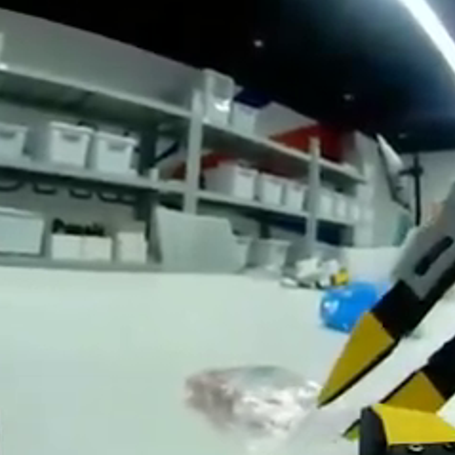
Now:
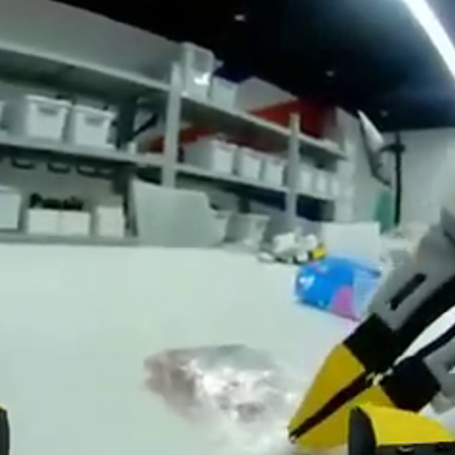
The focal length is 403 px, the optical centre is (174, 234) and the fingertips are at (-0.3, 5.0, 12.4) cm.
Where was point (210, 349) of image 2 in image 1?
[244, 370]
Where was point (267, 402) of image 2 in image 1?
[299, 419]
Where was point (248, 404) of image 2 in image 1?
[281, 421]
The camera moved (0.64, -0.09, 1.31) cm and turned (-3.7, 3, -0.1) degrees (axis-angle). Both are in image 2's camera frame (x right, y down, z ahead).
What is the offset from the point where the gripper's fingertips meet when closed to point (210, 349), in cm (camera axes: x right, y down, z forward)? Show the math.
In image 1: (244, 370)
Lens distortion: too large to triangulate
Depth ≈ 25.8 cm
Right of the camera ≈ 2.4 cm
Down from the camera ≈ 7.5 cm
Offset = (right, down, depth) − fingertips = (2.4, 7.5, 25.8) − (-0.3, 5.0, 12.4) = (2.7, 2.5, 13.4) cm
If I closed now, would that point be between the fingertips? no
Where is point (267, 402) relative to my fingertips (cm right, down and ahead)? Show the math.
In image 1: (299, 419)
Lens distortion: too large to triangulate
Depth ≈ 20.5 cm
Right of the camera ≈ 5.2 cm
Down from the camera ≈ 9.3 cm
Offset = (right, down, depth) − fingertips = (5.2, 9.3, 20.5) − (-0.3, 5.0, 12.4) = (5.5, 4.3, 8.1) cm
If I closed now, would that point be between the fingertips? no
